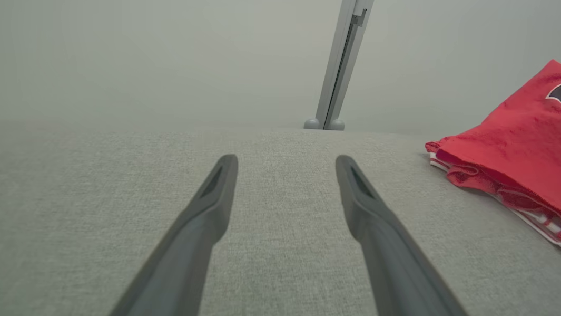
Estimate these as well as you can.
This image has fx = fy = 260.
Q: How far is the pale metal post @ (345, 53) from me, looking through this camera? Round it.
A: ~57 cm
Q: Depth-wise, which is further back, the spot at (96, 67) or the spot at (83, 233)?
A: the spot at (96, 67)
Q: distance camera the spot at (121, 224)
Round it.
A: ~18 cm
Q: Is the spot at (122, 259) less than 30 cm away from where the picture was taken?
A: yes
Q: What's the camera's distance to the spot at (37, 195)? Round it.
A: ~19 cm
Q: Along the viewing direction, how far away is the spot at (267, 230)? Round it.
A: ~19 cm
